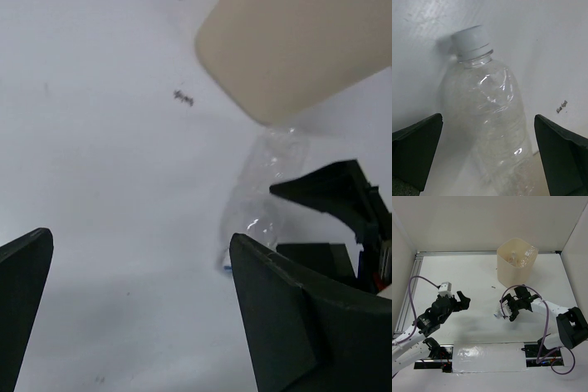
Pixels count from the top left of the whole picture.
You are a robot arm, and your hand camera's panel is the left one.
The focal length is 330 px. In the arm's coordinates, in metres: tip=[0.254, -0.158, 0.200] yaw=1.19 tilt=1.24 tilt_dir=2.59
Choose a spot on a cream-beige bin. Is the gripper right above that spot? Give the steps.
Cream-beige bin: pixel (302, 50)
Where the gripper would land: (59, 273)
Gap right in the image ≈ 0.212 m
Gap up in the image ≈ 0.239 m
Image right, in the arm's axes = (cos(yaw), sin(yaw)) = (cos(1.19), sin(1.19)) = (0.372, 0.928)
Image up, in the arm's axes = (-sin(yaw), cos(yaw)) = (-0.928, 0.372)
Move = gap right * image right + gap up * image up = 0.212 * (0.372, 0.928) + 0.239 * (-0.928, 0.372) = (-0.143, 0.286) m
Target = tip + move = (0.254, -0.158) + (-0.143, 0.286) = (0.111, 0.128) m
Distance to move = sqrt((-0.143)^2 + 0.286^2) = 0.320 m
Lined up (within 0.02 m)? 0.320 >= 0.02, so no
